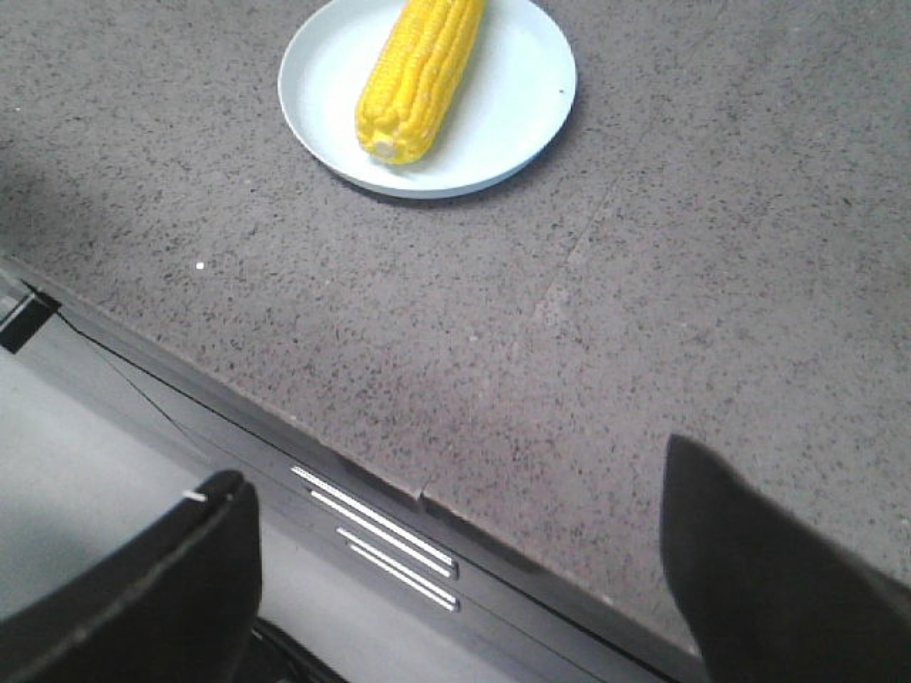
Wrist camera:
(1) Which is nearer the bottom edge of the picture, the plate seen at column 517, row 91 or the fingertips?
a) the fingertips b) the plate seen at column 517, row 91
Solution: a
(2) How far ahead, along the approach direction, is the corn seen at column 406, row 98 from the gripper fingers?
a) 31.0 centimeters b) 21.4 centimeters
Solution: a
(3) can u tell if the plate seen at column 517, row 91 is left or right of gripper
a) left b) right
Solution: b
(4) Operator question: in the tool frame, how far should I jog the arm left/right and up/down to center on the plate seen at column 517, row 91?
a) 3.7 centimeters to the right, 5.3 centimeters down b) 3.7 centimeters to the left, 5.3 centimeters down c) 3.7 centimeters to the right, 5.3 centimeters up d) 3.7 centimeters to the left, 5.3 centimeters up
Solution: c
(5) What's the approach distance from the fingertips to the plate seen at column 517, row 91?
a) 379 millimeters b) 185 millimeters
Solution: a
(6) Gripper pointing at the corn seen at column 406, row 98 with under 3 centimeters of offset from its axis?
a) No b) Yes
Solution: a
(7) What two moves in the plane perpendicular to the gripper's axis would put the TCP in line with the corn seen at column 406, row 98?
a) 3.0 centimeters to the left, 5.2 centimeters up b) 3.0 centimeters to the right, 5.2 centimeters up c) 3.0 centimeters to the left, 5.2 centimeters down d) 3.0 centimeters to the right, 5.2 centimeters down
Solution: a
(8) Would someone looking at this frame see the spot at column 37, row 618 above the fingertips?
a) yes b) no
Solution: b
